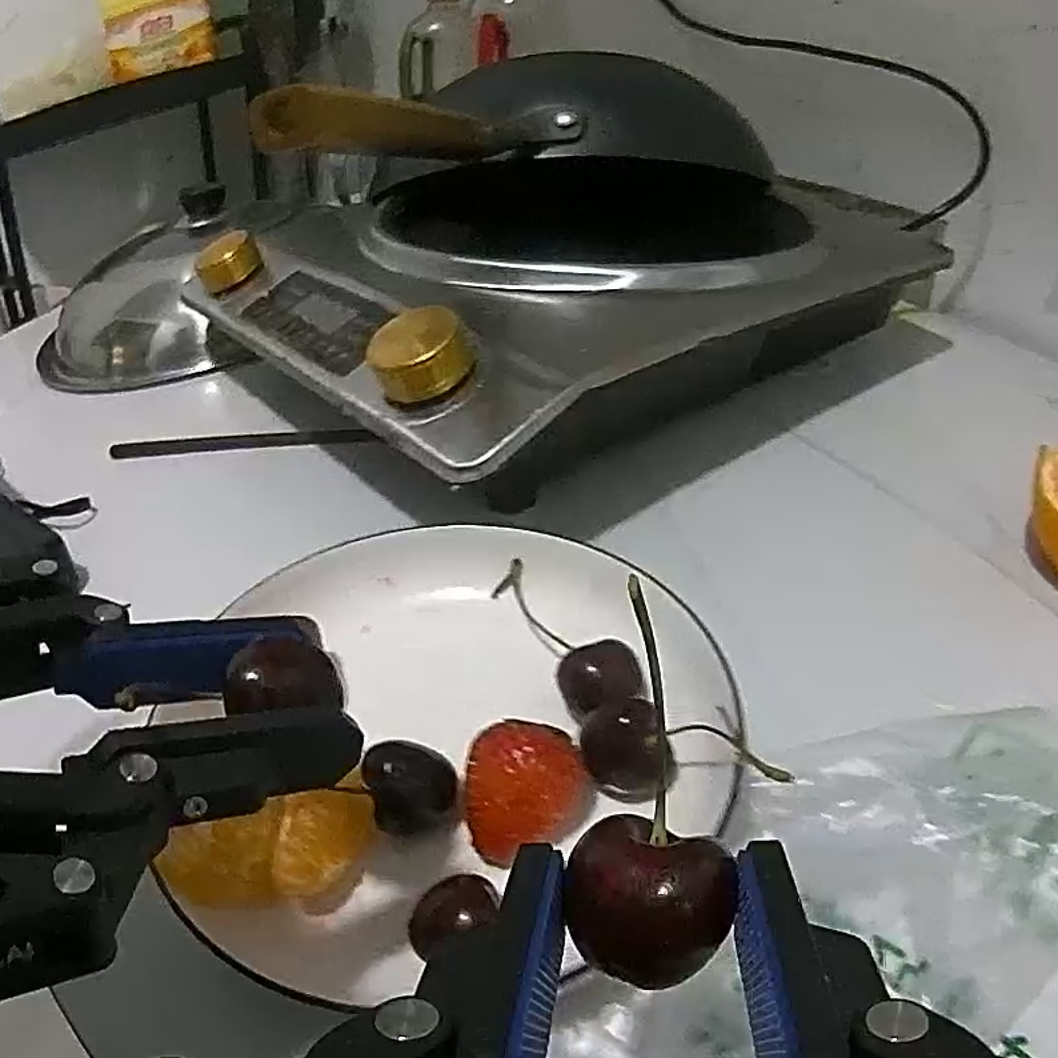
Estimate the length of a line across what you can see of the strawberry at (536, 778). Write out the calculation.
Actual span ≈ 3.5 cm
Opposite edges: (465, 808), (580, 761)
Span in the image = √((580 − 465)² + (808 − 761)²) = 124 px
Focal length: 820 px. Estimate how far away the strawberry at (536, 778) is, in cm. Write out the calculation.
Depth = focal length × actual span / span in the image = 820 × 3.5 / 124 = 23.1 cm
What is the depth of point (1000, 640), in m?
0.32
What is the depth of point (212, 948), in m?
0.17
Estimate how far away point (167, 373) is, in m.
0.47
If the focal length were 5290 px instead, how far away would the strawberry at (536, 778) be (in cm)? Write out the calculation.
Depth = focal length × actual span / span in the image = 5290 × 3.5 / 124 = 149.3 cm
